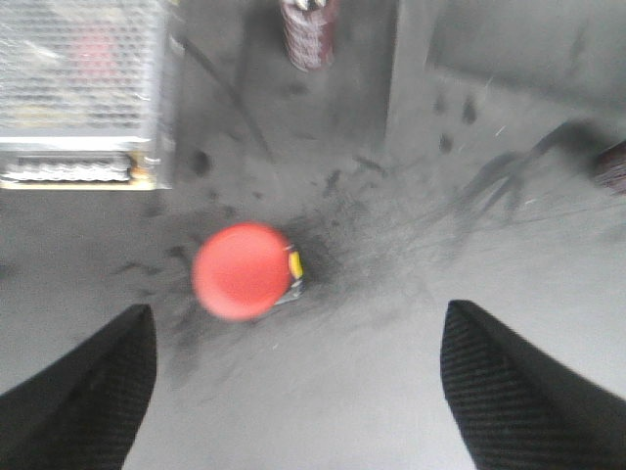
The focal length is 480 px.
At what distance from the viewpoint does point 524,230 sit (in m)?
0.274

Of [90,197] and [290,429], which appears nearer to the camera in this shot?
[290,429]

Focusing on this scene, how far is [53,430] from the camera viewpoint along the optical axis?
0.070 meters

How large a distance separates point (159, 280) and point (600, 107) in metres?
0.276

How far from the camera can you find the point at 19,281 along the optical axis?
0.280 meters

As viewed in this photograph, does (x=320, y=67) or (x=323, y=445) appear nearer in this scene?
(x=323, y=445)

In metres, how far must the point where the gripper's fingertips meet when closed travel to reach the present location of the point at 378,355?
0.156

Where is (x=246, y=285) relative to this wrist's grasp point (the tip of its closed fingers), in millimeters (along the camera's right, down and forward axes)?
(-23, -1, 78)

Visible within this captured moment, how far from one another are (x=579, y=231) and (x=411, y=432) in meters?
0.144

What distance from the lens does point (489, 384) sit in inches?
3.75

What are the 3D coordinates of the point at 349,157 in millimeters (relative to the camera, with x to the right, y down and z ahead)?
(28, -34, 288)

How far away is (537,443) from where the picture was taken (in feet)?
0.254

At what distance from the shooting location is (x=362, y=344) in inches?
10.42

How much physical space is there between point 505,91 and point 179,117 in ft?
0.650

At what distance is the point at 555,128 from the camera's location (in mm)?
285

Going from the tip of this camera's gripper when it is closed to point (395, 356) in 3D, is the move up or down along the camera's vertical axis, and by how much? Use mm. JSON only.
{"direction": "down", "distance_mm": 47}

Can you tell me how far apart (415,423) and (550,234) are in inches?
5.03

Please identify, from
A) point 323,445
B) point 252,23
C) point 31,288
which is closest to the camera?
point 323,445

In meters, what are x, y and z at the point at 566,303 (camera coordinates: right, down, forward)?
(0.143, 0.048, 0.264)

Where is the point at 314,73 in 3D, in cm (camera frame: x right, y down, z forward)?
(0.8, -8.7, 30.0)

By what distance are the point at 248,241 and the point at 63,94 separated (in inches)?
5.70

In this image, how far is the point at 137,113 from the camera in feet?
0.845

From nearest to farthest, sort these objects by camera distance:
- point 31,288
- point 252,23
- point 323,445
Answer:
point 323,445
point 31,288
point 252,23

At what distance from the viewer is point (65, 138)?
10.04 inches

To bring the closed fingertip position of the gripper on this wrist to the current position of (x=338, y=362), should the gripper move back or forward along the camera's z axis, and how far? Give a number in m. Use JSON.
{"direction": "forward", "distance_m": 0.143}

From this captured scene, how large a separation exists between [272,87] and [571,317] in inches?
8.47
